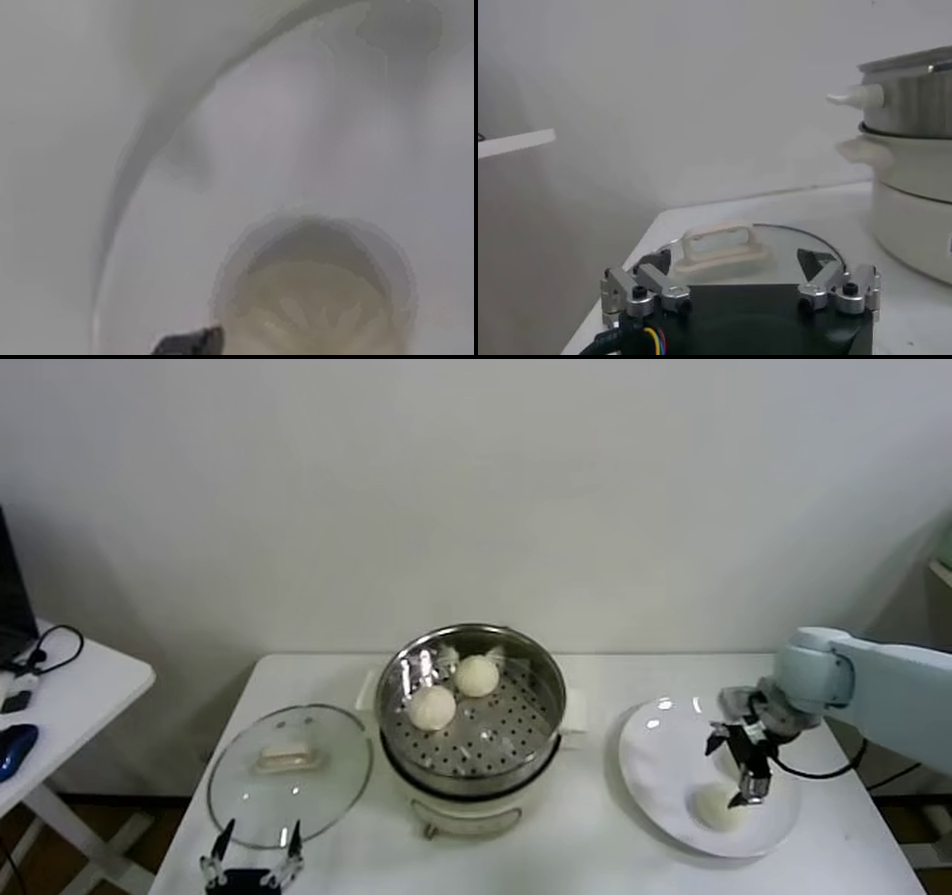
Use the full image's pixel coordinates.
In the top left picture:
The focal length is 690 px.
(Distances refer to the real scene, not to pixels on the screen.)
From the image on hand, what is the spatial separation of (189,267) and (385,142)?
100 mm

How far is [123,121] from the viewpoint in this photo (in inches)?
12.23

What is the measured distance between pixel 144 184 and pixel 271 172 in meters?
0.053

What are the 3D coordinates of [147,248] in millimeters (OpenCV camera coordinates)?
(-37, 30, 296)

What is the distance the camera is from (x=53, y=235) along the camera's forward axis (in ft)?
1.025

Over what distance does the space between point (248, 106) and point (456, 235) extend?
108 mm

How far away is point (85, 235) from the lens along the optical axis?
0.312m

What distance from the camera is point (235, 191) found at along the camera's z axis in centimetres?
29.8

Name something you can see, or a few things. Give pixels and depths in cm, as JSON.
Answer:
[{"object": "bun", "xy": [318, 311], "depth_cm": 30.2}]

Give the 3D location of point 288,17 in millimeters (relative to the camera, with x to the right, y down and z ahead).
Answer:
(24, -71, 306)

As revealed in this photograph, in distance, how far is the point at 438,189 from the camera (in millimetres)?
298

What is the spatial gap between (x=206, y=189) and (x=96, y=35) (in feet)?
0.275

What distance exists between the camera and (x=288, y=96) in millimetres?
289

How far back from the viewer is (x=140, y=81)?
1.018 ft

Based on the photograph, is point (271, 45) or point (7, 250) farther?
point (7, 250)

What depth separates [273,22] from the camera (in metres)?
0.307
